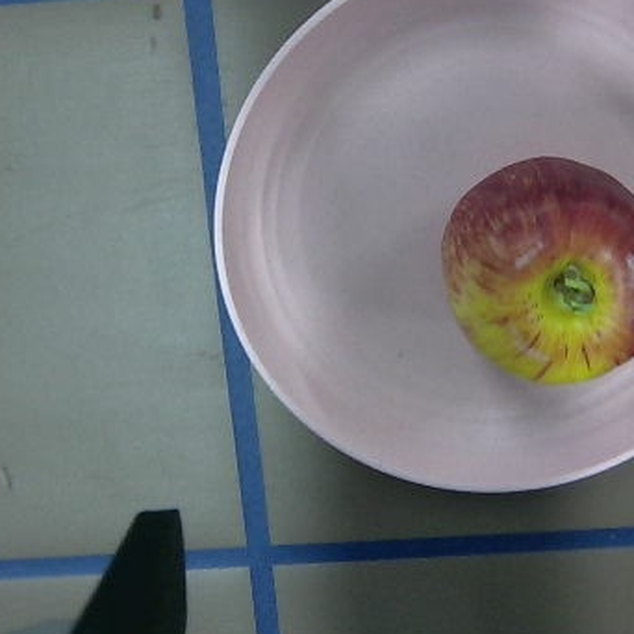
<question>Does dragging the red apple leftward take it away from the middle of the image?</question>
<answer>no</answer>
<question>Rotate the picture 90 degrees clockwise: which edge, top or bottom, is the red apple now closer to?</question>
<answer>bottom</answer>
